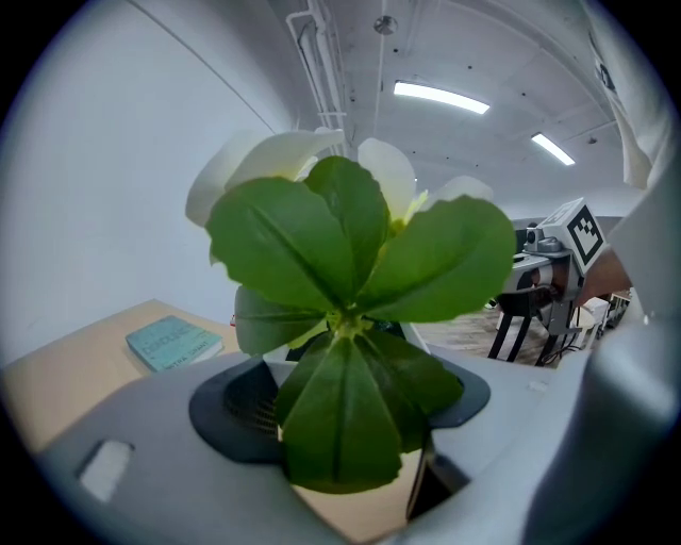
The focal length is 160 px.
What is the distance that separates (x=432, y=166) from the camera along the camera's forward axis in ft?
12.27

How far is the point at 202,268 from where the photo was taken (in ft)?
2.55

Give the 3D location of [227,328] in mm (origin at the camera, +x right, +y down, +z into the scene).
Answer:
(-340, 174, 400)

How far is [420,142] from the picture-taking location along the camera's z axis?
3.28 metres

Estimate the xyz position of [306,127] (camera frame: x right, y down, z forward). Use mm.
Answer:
(-533, -2155, 1930)

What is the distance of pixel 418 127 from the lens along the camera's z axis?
285.1cm

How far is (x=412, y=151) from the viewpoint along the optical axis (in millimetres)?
3590

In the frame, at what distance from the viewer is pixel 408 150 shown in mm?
3559

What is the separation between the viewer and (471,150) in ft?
10.47

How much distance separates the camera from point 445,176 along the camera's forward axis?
3.79 meters

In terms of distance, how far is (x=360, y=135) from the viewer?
305.0cm
